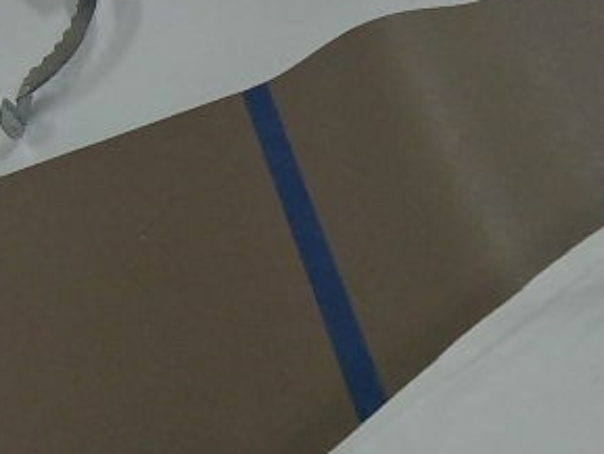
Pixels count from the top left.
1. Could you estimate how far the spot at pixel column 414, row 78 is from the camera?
0.347 m
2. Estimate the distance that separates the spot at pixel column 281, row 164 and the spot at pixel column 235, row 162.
0.017 m
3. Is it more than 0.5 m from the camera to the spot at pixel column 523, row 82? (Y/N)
N
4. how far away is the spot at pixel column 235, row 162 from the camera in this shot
0.347 m
